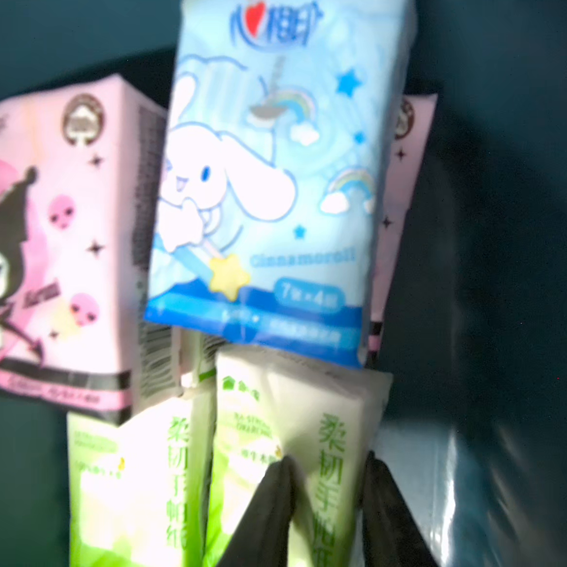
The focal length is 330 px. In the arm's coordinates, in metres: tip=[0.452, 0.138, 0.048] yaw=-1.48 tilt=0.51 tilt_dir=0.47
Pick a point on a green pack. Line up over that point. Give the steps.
Green pack: pixel (293, 420)
Spot straight below the gripper: (324, 472)
Gap right in the image ≈ -0.005 m
Gap up in the image ≈ 0.019 m
Image right, in the arm's axes = (cos(yaw), sin(yaw)) = (cos(-1.48), sin(-1.48)) = (0.091, -0.996)
Image up, in the arm's axes = (-sin(yaw), cos(yaw)) = (0.996, 0.091)
Move = gap right × image right + gap up × image up = -0.005 × (0.091, -0.996) + 0.019 × (0.996, 0.091) = (0.018, 0.007) m
Goal = tip + move = (0.452, 0.138) + (0.018, 0.007) = (0.470, 0.145) m
Length of the move = √(0.018² + 0.007²) = 0.019 m
Lined up before moving (within 0.02 m)? 0.019 < 0.02, so yes
